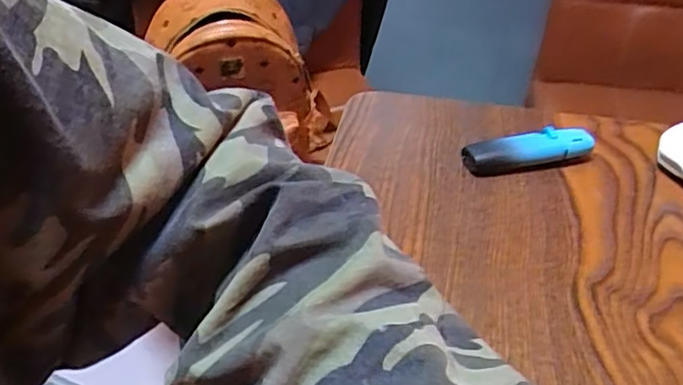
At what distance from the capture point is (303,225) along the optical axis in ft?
0.804

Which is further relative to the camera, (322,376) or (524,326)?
(524,326)

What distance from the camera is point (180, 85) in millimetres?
276

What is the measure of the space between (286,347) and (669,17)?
1.108m

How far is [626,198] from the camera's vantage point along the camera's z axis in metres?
0.377

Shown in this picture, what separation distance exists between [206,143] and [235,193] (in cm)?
2.5

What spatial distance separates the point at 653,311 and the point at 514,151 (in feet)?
0.422

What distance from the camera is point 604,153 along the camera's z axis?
1.366ft

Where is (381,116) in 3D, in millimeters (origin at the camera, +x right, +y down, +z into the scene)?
(28, -53, 439)

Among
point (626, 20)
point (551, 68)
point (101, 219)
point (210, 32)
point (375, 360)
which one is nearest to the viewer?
point (375, 360)

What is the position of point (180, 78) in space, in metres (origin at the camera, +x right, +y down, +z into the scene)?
(-0.070, -0.050, 0.278)

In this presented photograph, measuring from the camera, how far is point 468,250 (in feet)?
1.093

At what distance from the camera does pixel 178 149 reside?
0.836ft

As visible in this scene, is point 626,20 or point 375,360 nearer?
point 375,360

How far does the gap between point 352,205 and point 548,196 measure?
0.165 metres

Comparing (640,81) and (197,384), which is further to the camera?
(640,81)

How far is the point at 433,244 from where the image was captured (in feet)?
1.109

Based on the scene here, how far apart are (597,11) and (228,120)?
3.229 ft

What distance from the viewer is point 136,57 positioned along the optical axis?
26.4 cm

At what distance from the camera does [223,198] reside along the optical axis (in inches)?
10.02

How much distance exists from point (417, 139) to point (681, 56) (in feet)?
3.088

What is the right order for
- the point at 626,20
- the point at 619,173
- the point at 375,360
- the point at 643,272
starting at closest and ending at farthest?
1. the point at 375,360
2. the point at 643,272
3. the point at 619,173
4. the point at 626,20

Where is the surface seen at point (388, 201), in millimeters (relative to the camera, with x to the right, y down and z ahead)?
(27, 5, 370)
